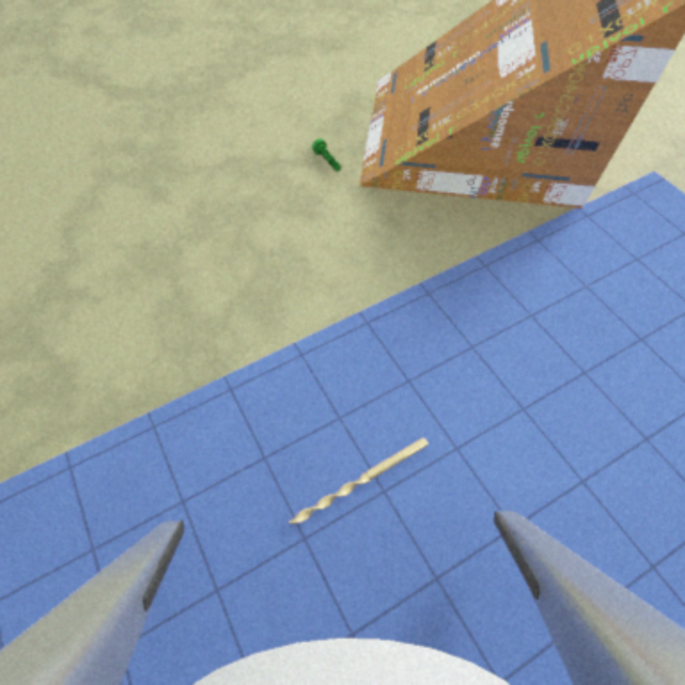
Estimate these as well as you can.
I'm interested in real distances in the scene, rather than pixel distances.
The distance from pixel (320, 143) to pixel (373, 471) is 0.20 m.
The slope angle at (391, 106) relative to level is 40 degrees.
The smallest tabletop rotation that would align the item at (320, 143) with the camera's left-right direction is 60 degrees.
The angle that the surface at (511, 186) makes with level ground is 90 degrees.
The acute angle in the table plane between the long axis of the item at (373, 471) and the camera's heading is 58 degrees.
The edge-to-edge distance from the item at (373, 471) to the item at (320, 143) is 0.17 m.
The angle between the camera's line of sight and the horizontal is 60 degrees.
